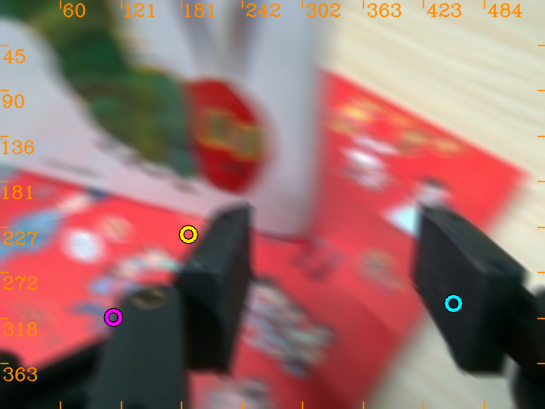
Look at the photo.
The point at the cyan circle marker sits 3.0 inches from the camera.
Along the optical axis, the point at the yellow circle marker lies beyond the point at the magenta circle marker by 3.2 inches.
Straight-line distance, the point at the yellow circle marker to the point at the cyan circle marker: 3.8 inches.
